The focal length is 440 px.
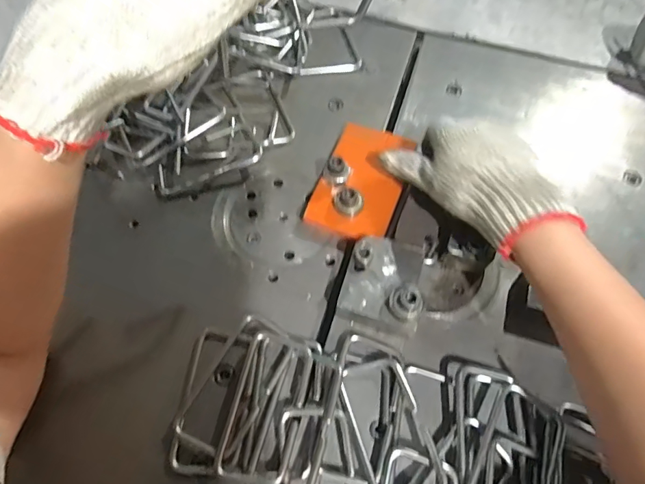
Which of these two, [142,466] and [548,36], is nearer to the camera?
[142,466]

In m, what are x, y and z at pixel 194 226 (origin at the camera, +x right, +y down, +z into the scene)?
(-0.120, -0.014, 0.411)

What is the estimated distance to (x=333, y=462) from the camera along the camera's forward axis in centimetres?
32.2

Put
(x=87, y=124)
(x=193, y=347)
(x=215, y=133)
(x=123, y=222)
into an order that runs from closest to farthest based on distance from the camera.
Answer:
(x=87, y=124) → (x=193, y=347) → (x=123, y=222) → (x=215, y=133)

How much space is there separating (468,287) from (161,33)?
1.008ft

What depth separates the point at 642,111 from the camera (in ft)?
1.59

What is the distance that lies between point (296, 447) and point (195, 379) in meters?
0.09

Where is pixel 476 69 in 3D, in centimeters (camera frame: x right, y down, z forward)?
(18.1, -20.4, 51.9)

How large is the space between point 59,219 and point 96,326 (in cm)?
12.5

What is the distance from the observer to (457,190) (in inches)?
13.36

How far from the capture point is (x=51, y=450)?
318 millimetres

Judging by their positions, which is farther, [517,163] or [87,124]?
[517,163]

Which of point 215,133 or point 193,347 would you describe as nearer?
point 193,347

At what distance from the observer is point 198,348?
0.36 metres

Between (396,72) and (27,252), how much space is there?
0.41 metres

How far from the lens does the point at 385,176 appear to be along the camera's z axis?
0.43 meters

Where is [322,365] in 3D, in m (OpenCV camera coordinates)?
(0.000, 0.099, 0.352)

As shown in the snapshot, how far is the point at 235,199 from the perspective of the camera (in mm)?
426

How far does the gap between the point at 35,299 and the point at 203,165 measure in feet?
0.68

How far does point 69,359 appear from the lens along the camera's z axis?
34.6 centimetres

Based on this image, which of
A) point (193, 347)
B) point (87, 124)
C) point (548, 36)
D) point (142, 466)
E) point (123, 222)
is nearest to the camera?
point (87, 124)

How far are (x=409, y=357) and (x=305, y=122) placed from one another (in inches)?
10.33

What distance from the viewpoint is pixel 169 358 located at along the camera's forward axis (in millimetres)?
355
